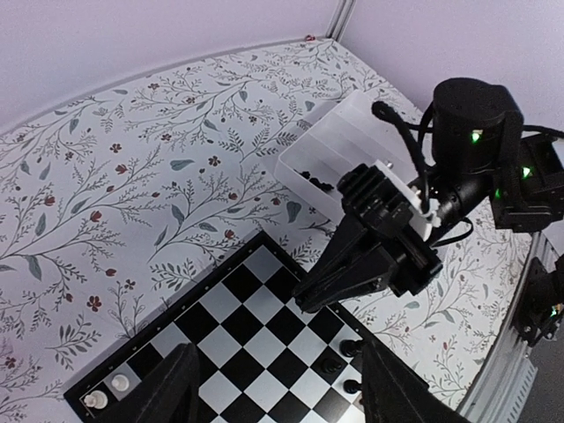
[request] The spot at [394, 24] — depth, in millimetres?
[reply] 607
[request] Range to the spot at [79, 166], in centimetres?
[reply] 33.9
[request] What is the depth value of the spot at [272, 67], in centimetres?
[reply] 55.2
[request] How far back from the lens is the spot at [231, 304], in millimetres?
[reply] 289
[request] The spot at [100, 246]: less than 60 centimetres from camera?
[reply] Yes
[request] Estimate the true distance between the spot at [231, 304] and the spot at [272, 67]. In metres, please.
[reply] 0.459
